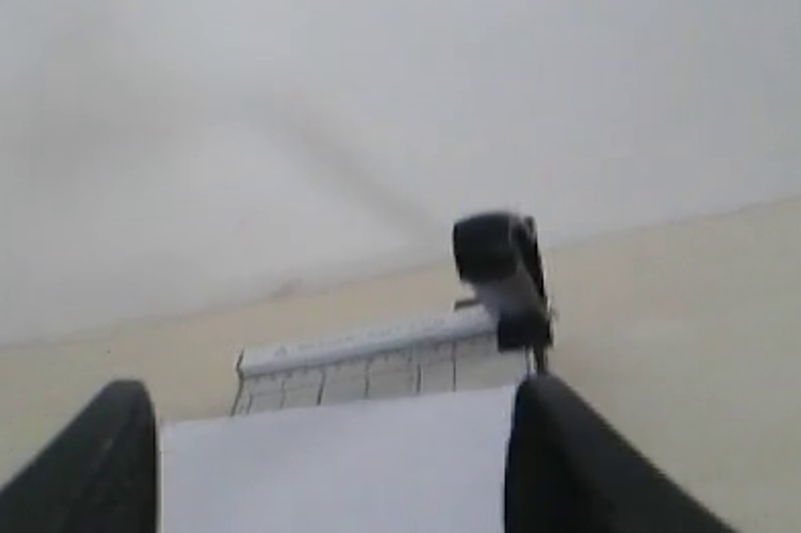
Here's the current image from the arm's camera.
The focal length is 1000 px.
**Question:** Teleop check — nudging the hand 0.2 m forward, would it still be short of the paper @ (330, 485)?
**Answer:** yep

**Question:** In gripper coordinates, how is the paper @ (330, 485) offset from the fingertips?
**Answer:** right: 0.001 m; down: 0.248 m; forward: 0.318 m

